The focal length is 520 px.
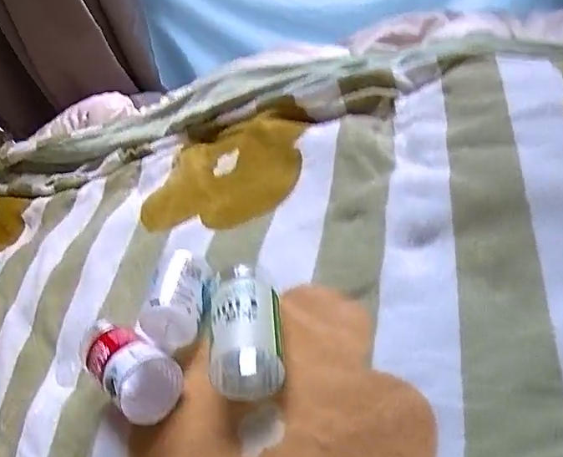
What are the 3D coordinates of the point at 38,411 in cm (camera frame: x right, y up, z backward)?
(-29.2, -18.1, -51.9)

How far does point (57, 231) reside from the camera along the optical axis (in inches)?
29.74

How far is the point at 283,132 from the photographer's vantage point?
673 millimetres

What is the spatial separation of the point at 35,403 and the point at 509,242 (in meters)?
0.54

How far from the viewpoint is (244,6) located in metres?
1.08

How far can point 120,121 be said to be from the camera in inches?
34.19

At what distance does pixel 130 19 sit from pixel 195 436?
987 millimetres

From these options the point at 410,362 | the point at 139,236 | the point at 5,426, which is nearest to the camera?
the point at 410,362

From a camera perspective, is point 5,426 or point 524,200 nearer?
point 524,200

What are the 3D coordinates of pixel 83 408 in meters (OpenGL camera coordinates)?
(-0.217, -0.169, -0.488)

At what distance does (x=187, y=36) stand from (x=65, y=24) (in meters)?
0.29

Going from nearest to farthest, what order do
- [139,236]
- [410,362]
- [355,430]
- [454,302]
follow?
[355,430] < [410,362] < [454,302] < [139,236]

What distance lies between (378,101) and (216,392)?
0.42 meters

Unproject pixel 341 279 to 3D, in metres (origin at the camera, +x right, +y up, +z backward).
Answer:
(0.055, -0.047, -0.470)

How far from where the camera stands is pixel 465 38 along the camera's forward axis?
677 millimetres

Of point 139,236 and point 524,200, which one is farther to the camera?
point 139,236

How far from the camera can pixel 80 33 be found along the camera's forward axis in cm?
103.7

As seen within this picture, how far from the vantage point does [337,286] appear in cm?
46.4

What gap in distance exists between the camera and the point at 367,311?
42.7 cm

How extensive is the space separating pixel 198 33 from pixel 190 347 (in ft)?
2.85

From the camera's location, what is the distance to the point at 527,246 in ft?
1.33

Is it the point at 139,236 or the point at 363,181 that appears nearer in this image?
the point at 363,181
